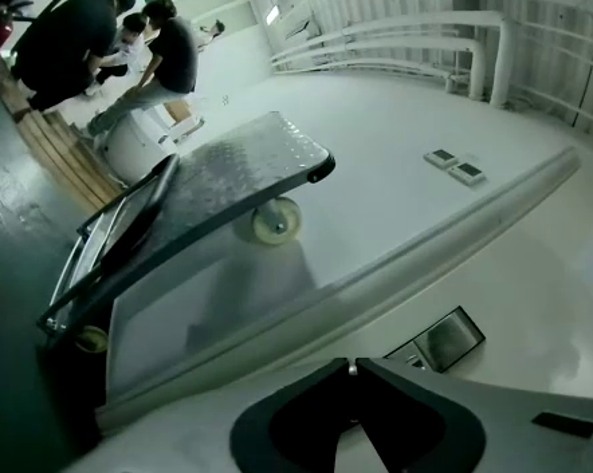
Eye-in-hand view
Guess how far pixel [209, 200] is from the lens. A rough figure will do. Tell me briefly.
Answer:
Pixel [209, 200] appears at a camera distance of 0.43 meters.
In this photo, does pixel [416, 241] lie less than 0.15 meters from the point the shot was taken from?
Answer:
No
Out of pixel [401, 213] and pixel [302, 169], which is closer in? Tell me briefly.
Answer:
Between pixel [401, 213] and pixel [302, 169], the one more in the foreground is pixel [302, 169].
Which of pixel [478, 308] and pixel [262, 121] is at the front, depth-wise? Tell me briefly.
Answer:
Between pixel [262, 121] and pixel [478, 308], the nearer to the camera turns out to be pixel [478, 308].
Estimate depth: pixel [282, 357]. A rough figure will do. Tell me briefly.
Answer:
The depth of pixel [282, 357] is 0.33 meters.
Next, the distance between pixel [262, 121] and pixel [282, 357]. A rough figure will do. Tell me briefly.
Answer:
The direct distance between pixel [262, 121] and pixel [282, 357] works out to 0.78 meters.
